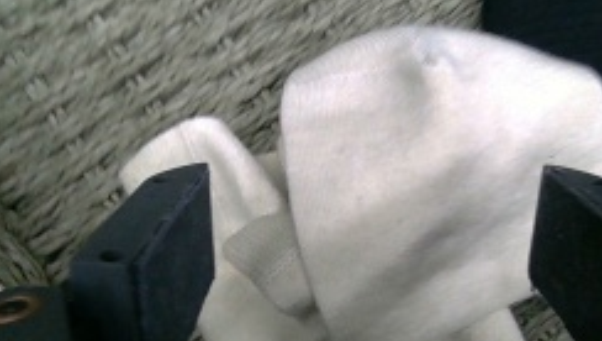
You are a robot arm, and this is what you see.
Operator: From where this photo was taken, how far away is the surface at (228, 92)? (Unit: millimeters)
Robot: That's 162 millimeters.
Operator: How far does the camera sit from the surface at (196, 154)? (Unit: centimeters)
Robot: Around 14.7 centimeters.
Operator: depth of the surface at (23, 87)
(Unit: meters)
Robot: The depth is 0.164 meters.
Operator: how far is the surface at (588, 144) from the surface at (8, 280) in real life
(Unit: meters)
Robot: Straight line: 0.150 meters.
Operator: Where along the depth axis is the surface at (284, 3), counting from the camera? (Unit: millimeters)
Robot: Roughly 161 millimeters from the viewpoint.
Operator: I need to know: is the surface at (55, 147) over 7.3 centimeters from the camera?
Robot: yes
